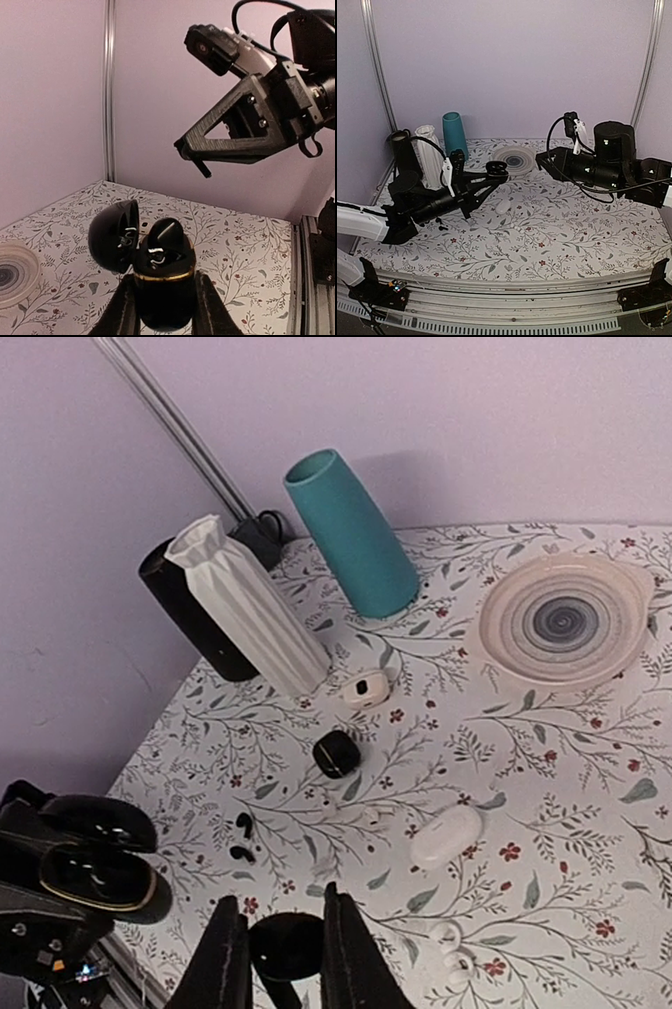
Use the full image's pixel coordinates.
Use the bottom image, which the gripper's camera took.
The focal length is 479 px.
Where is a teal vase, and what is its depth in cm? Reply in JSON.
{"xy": [352, 533], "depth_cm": 52.0}
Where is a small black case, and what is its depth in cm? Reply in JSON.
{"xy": [336, 753], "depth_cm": 48.3}
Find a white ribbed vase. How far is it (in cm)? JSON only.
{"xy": [249, 603], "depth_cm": 50.2}
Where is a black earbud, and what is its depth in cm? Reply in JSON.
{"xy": [239, 853], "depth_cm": 48.3}
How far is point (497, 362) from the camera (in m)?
0.41
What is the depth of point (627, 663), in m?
0.37
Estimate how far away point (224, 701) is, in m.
0.68
